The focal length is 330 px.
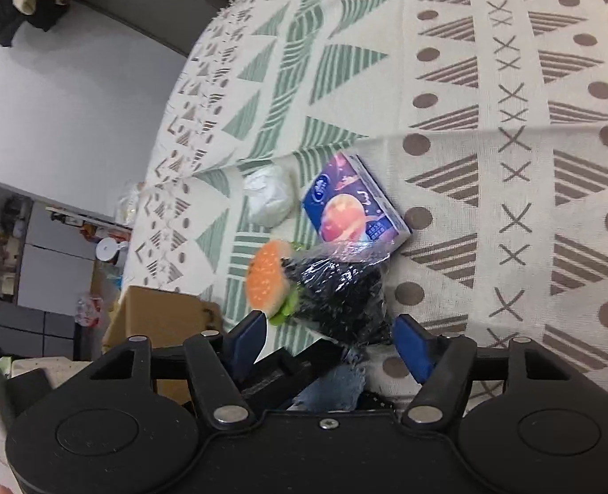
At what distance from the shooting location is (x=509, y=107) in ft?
0.517

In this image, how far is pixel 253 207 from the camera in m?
0.268

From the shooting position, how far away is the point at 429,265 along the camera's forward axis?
183 mm

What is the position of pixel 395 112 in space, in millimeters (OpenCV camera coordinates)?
(63, -93, 211)

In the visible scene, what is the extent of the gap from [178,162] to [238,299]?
12.04 inches

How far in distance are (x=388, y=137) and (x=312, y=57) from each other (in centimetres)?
15.8

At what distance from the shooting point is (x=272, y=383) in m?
0.133

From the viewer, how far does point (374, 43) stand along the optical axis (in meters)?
0.237

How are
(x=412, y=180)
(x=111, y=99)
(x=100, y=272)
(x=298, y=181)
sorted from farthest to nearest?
1. (x=100, y=272)
2. (x=111, y=99)
3. (x=298, y=181)
4. (x=412, y=180)

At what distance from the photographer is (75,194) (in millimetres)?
1186

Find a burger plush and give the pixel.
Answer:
(268, 280)

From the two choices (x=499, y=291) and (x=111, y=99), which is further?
(x=111, y=99)

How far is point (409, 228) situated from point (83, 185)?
147.7 centimetres

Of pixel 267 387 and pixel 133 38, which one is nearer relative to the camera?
pixel 267 387

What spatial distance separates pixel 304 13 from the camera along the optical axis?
335mm

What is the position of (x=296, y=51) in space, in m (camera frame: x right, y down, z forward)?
(-0.012, -0.219, 0.325)

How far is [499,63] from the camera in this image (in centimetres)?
16.6

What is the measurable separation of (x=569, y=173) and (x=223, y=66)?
0.494 metres
